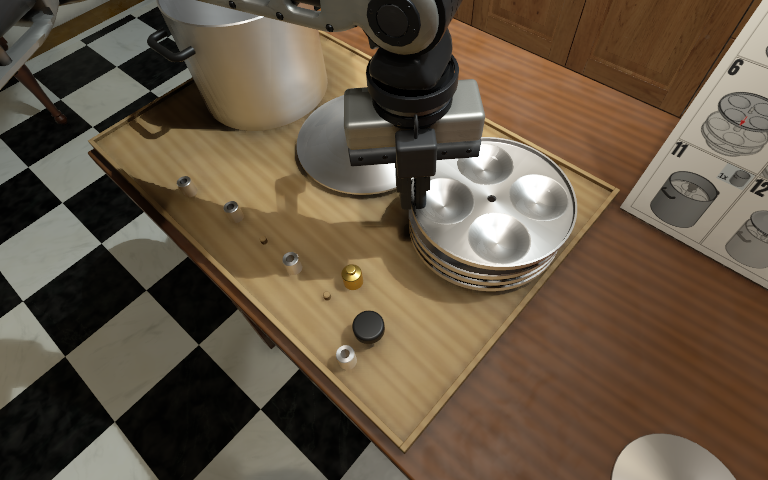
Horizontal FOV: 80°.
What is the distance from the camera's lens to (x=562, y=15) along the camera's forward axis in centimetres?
156.5

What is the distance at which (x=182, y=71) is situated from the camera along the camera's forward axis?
6.736 feet

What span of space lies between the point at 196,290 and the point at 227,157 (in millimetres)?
938

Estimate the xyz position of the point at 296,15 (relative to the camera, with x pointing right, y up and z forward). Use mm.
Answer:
(-59, 152, 310)

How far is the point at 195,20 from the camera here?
643mm

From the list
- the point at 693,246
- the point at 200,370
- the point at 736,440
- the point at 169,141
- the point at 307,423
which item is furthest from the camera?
the point at 200,370

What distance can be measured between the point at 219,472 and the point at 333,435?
0.296 metres

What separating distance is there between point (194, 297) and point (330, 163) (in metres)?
1.032

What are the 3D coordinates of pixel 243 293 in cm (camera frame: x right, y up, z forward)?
(-15.4, -5.9, 50.0)

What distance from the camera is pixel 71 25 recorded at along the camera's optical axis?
2314 mm

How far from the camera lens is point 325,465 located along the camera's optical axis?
1143mm

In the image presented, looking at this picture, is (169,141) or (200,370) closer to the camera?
(169,141)

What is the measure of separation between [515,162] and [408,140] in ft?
0.645

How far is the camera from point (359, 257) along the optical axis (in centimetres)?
52.3

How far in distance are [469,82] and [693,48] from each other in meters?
1.364

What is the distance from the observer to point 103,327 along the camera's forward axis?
138.6 centimetres

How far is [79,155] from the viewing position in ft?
5.898

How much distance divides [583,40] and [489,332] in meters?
1.472

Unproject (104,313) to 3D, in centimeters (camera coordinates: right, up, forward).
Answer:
(-86.4, -22.7, 141.1)

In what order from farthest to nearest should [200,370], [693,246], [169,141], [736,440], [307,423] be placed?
[200,370] > [307,423] > [169,141] > [693,246] > [736,440]

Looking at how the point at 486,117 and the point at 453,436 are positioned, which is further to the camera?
the point at 486,117

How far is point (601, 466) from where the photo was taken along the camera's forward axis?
401 mm
